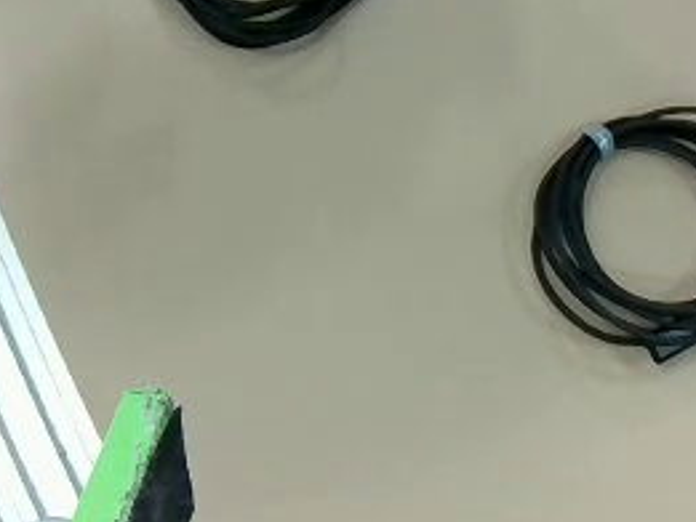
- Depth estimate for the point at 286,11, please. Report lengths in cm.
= 53.6
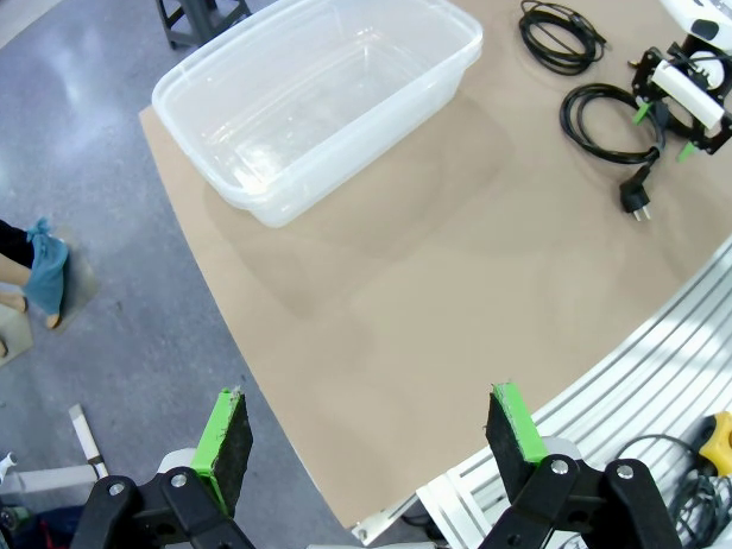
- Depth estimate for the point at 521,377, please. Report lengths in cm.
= 41.5
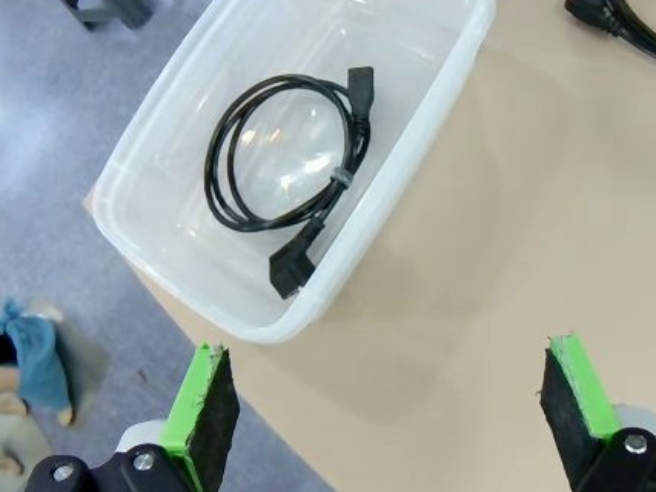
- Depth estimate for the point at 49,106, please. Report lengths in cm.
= 186.9
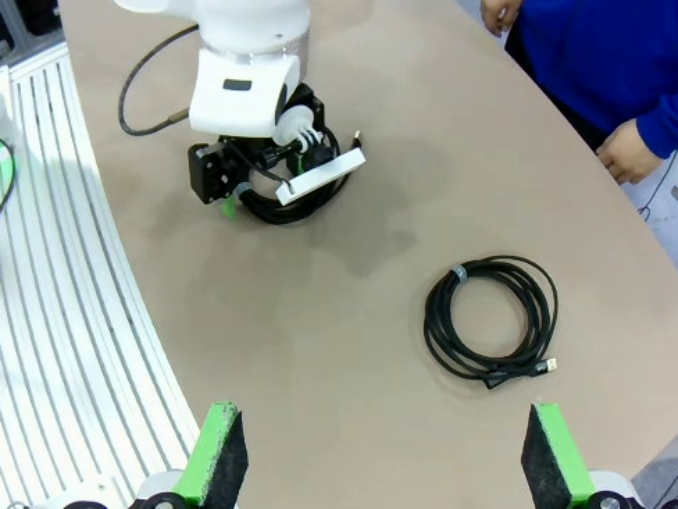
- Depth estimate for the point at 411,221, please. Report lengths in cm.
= 55.8
